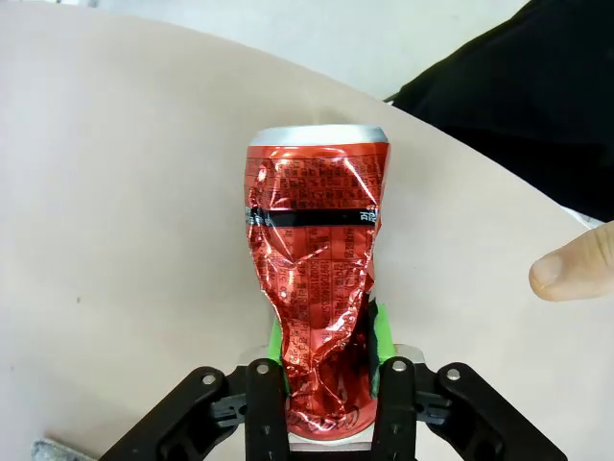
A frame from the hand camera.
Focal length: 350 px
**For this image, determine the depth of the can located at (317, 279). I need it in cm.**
around 11.5 centimeters

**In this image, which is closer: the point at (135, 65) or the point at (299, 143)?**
the point at (299, 143)

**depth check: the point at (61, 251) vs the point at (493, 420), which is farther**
the point at (61, 251)

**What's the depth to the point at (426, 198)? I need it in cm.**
around 15.7 centimeters

